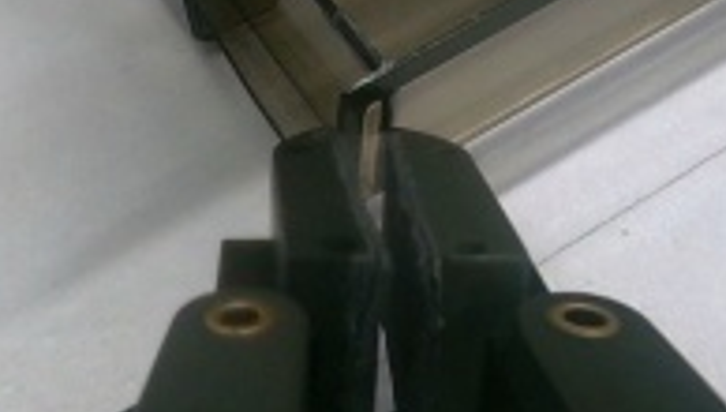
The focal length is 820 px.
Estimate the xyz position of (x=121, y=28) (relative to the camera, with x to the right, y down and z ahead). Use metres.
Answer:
(-0.040, -0.029, 0.134)

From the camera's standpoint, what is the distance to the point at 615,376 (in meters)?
0.065

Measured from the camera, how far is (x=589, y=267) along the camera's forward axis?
11.9 cm

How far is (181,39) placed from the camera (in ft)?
0.439

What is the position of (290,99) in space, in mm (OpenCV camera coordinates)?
(-11, -15, 118)

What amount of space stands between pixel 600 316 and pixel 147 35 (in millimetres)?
91

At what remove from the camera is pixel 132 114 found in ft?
0.417

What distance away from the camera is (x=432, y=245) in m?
0.077

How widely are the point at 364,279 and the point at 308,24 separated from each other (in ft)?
0.114

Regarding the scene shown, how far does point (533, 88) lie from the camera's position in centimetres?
11.8

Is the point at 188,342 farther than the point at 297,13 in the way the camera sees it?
No

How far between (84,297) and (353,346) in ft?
0.174

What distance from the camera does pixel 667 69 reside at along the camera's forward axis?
0.135 meters

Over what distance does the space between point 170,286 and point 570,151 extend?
64 mm

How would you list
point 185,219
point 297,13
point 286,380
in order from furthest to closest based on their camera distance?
point 185,219 → point 297,13 → point 286,380

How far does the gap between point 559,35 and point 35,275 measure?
0.079 metres

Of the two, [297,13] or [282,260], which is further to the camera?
[297,13]

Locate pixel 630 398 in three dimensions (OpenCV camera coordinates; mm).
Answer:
(20, 15, 62)

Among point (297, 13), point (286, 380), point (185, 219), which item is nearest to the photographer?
point (286, 380)

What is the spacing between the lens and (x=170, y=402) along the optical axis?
2.37 inches

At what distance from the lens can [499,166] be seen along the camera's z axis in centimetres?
12.6

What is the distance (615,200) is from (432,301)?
59 mm
